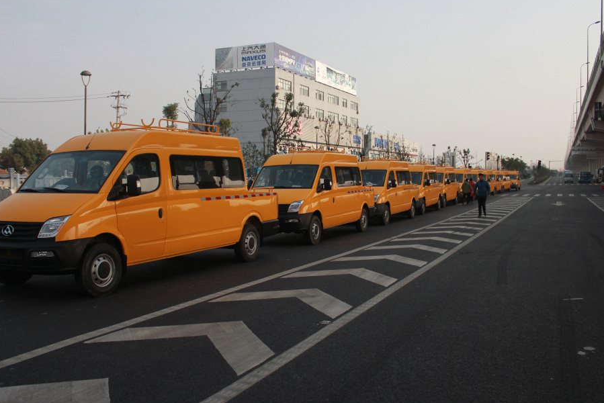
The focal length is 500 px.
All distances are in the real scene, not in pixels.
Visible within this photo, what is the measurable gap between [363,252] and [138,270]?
4.74m

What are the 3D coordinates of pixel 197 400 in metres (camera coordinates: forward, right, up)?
(3.64, -0.76, -1.45)

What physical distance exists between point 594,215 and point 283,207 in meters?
14.7

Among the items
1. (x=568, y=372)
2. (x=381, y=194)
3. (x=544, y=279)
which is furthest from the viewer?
(x=381, y=194)

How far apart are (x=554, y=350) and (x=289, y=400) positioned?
2.64 m

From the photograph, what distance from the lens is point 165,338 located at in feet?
16.7

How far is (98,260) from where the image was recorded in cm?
682

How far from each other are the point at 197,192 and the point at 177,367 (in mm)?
4613

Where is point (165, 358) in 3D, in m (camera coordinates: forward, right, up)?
(4.51, -1.23, -1.41)

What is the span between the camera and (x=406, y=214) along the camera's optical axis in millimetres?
21022

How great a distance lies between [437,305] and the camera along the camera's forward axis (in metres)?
6.36

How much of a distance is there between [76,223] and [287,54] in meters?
66.8

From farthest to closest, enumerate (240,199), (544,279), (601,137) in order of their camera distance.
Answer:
(601,137) > (240,199) > (544,279)

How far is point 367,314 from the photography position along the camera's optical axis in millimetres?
5932

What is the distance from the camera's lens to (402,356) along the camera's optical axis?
14.8 ft

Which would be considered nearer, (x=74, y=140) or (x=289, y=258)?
(x=74, y=140)

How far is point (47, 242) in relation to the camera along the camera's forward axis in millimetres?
6332

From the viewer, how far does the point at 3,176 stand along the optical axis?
888 inches

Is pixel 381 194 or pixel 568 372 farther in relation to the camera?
pixel 381 194

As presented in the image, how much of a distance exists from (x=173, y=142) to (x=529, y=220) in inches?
572

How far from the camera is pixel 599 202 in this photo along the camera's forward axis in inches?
1169

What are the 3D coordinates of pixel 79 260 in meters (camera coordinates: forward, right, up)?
(6.51, -2.90, -0.77)

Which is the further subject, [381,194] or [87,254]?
[381,194]
